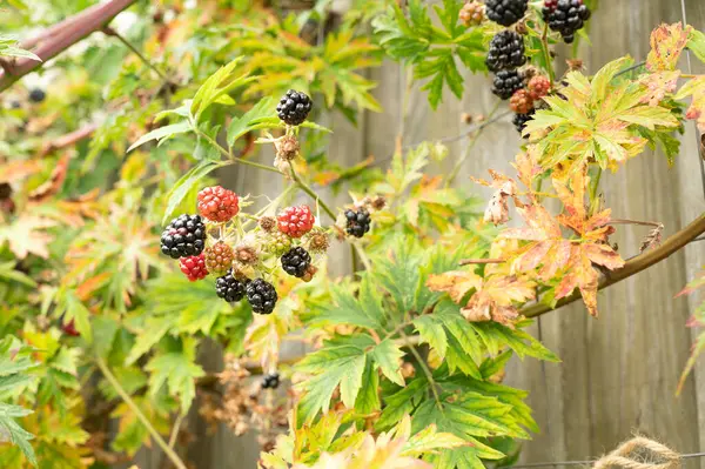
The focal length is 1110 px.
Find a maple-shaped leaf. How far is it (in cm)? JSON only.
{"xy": [566, 248], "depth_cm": 47.8}
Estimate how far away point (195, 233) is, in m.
0.484
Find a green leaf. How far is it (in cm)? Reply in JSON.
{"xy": [333, 374], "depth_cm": 52.6}
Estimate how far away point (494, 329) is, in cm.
52.8
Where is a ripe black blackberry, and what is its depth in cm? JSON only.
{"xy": [183, 236], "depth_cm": 48.3}
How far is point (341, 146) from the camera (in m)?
0.786
